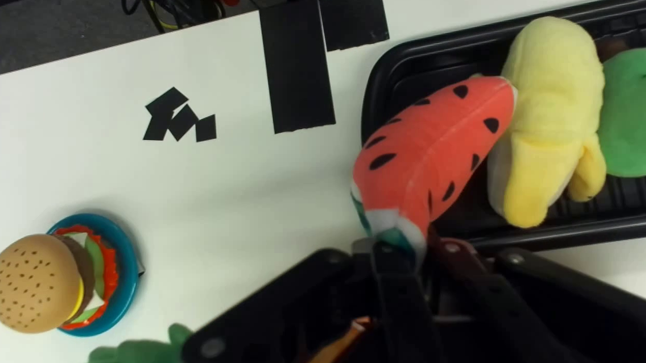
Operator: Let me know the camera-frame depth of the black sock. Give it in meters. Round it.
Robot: No black sock in view, so I can't say.
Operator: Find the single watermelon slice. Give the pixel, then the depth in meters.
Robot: (432, 148), 0.15 metres
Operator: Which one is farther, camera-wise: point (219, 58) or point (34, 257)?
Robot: point (219, 58)
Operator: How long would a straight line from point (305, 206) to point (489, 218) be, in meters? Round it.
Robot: 0.13 metres
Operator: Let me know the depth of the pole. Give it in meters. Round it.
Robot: No pole in view, so I can't say.
